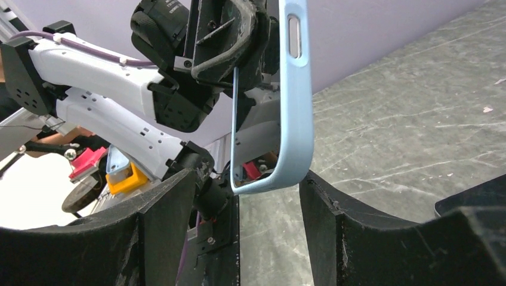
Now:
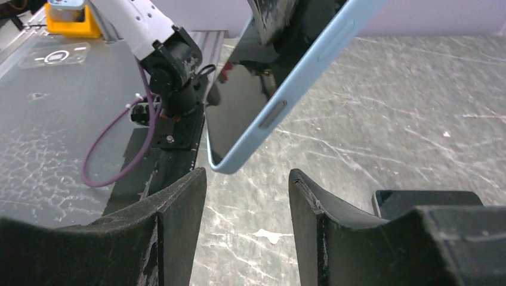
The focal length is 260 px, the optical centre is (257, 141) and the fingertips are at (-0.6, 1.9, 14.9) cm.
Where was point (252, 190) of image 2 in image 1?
[300, 261]
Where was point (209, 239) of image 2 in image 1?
out of view
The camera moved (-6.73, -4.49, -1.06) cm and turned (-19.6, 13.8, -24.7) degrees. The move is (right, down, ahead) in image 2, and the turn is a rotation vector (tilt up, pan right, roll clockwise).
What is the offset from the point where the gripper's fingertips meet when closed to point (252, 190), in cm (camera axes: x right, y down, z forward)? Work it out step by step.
Match in image 1: (300, 261)
Lens distortion: small
Without the rotation = (300, 261) rotated by (19.6, -13.8, 24.7) degrees = (206, 161)
Parallax in x = 206 - 252 = -46 px
Pixels from centre = 206 - 257 = -51 px
Depth = (focal length · move right - pixels from centre · move ahead) / parallax = (260 · (-6.73) - (-51) · (-1.06)) / (-46) = (-1749.8 - 54.06) / (-46) = -1803.86 / (-46) = 39.2 cm
Right of the camera = (x - centre x) · depth / focal length = (252 - 257) · 39.2 / 260 = -0.8 cm
Down from the camera = (y - centre y) · depth / focal length = (190 - 141) · 39.2 / 260 = 7.4 cm
From the fingertips = (right, down, depth) - fingertips = (-0.8, 7.4, 39.2) - (-0.6, 1.9, 14.9) = (-0.2, 5.5, 24.3) cm
If I closed now, would that point be between the fingertips? no
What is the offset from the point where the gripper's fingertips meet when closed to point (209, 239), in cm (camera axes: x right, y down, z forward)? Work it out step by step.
Match in image 1: out of view, so can't triangulate
Estimated depth ≈ 35.2 cm
Right of the camera = (x - centre x) · depth / focal length = (209 - 257) · 35.2 / 260 = -6.5 cm
Down from the camera = (y - centre y) · depth / focal length = (239 - 141) · 35.2 / 260 = 13.3 cm
From the fingertips = (right, down, depth) - fingertips = (-6.5, 13.3, 35.2) - (-0.6, 1.9, 14.9) = (-5.9, 11.4, 20.3) cm
If I closed now, would that point be between the fingertips? no
